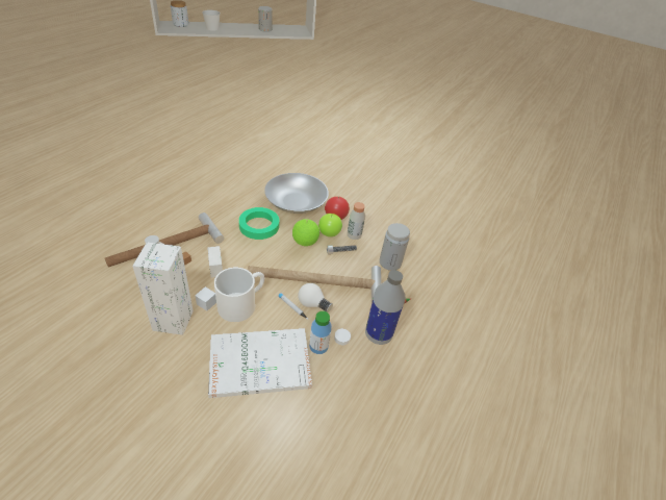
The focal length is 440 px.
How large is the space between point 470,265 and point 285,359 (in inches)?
23.55

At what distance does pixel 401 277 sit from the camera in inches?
34.78

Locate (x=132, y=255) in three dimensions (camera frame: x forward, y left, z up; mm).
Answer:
(1094, 501, -14)

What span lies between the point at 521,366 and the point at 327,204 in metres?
0.657

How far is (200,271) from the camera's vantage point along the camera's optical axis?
1.103 meters

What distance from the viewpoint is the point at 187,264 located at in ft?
3.663

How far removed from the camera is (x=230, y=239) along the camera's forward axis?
119.9cm

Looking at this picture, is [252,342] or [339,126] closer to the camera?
[252,342]

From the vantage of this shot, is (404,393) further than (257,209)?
No

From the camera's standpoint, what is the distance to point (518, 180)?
1566 millimetres

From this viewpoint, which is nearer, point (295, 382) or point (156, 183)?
point (295, 382)

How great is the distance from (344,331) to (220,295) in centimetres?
29.0

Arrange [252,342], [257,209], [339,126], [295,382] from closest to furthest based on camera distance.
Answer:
[295,382] < [252,342] < [257,209] < [339,126]

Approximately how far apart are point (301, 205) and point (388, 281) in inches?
20.76

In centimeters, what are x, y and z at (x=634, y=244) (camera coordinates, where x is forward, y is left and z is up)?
(136.4, -94.0, 1.8)

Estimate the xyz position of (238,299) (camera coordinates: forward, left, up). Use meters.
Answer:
(0.951, 0.205, -0.107)

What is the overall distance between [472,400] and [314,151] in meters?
1.000

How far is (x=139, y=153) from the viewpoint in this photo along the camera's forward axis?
1.450 m

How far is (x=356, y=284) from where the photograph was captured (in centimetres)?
110.0

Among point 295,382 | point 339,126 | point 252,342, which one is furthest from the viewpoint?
point 339,126

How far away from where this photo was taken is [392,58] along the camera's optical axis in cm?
231.9

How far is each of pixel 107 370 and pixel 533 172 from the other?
1501 mm

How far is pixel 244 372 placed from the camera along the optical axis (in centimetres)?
89.6
